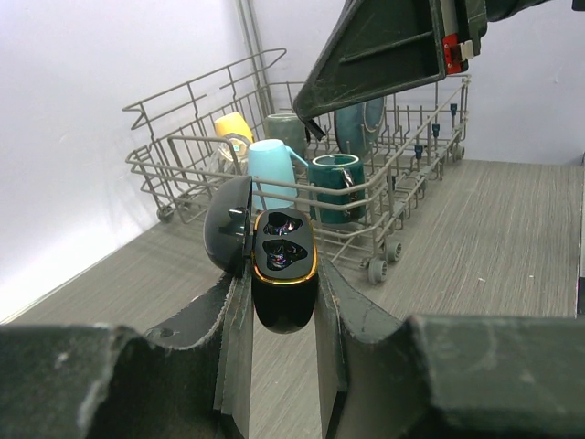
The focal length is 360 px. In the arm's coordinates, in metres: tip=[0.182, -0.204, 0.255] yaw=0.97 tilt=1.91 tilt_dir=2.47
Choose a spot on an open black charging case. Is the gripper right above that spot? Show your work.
Open black charging case: at (283, 265)
Spot straight below the gripper: (285, 265)
Error right in the image ≈ 0.004 m
Error up in the image ≈ -0.023 m
Image right, in the arm's axes = (cos(yaw), sin(yaw)) = (cos(0.97), sin(0.97)) = (0.565, 0.825)
Image up, in the arm's axes = (-sin(yaw), cos(yaw)) = (-0.825, 0.565)
Move = error right * image right + error up * image up = 0.004 * (0.565, 0.825) + (-0.023) * (-0.825, 0.565) = (0.021, -0.010) m
Target = tip + move = (0.182, -0.204) + (0.021, -0.010) = (0.203, -0.214) m
Length of the move = sqrt(0.021^2 + (-0.010)^2) = 0.023 m
Lined up (within 0.02 m)? 0.023 >= 0.02, so no
